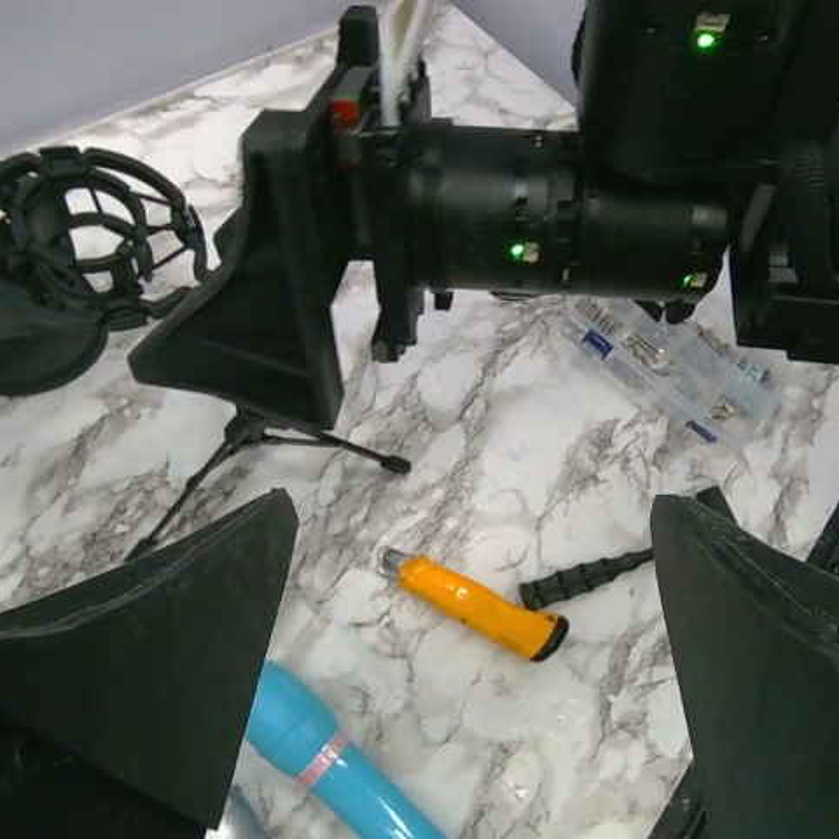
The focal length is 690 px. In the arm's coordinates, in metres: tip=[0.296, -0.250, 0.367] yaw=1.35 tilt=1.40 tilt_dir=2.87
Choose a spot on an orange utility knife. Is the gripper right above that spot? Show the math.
Orange utility knife: pixel (526, 633)
Spot straight below the gripper: (340, 714)
Offset right in the image ≈ 0.119 m
Offset up in the image ≈ 0.054 m
Image right, in the arm's axes = (cos(yaw), sin(yaw)) = (cos(1.35), sin(1.35)) = (0.219, 0.976)
Image up, in the arm's axes = (-sin(yaw), cos(yaw)) = (-0.976, 0.219)
Move = offset right × image right + offset up × image up = 0.119 × (0.219, 0.976) + 0.054 × (-0.976, 0.219) = (-0.027, 0.128) m
New position = tip + move = (0.296, -0.250) + (-0.027, 0.128) = (0.269, -0.122) m
Distance to move = √((-0.027)² + 0.128²) = 0.131 m
Lined up (within 0.02 m)? 0.131 ≥ 0.02, so no
